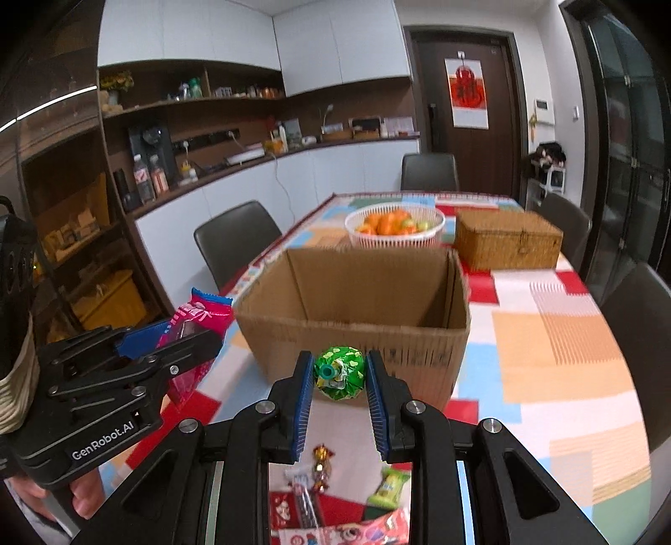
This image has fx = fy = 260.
Distance, the point at (446, 356) to the point at (306, 177), in metres?
Answer:
~1.99 metres
depth of the point at (300, 175)
Measure in metres.
Answer:
~1.84 metres
Give the depth of the point at (306, 177) relative to the camera. Measure in metres.
Answer:
~1.92 metres
Kindly provide the distance between the point at (410, 362) and the point at (367, 99). Measure in metres.
Answer:
~2.27 metres
Which is farther from the spot the photo was taken from, the point at (247, 175) or the point at (367, 99)?
Answer:
the point at (367, 99)
The point at (410, 362) closer than 0.3 metres to the lens? Write 1 for yes and 0 for no.
Answer:
1
